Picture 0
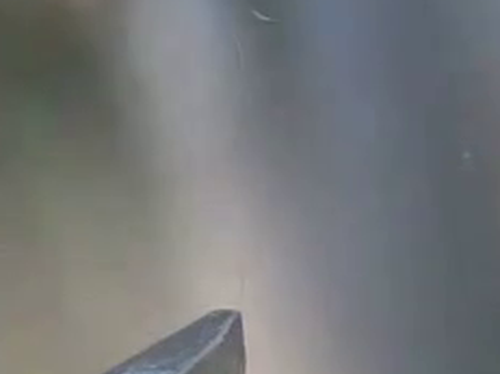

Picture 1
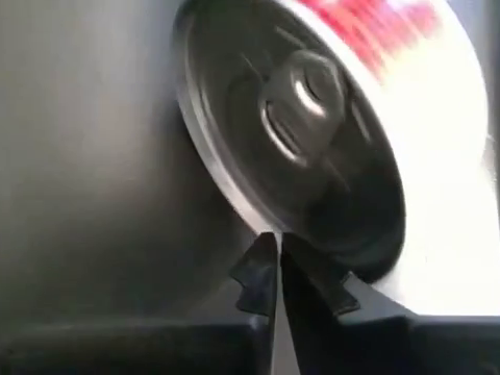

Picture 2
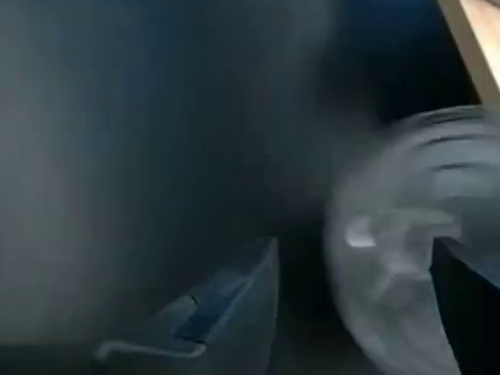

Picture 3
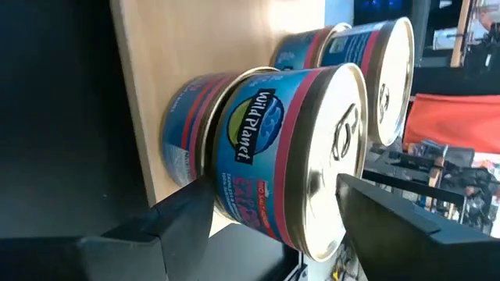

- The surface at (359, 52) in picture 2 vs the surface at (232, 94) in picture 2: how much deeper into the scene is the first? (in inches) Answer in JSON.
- {"estimate_in": 1.2}
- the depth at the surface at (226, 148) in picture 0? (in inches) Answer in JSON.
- {"estimate_in": 10.5}
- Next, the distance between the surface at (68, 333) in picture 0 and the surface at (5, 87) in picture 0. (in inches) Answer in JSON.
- {"estimate_in": 4.9}
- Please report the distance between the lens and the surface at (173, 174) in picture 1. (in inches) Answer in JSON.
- {"estimate_in": 5.1}
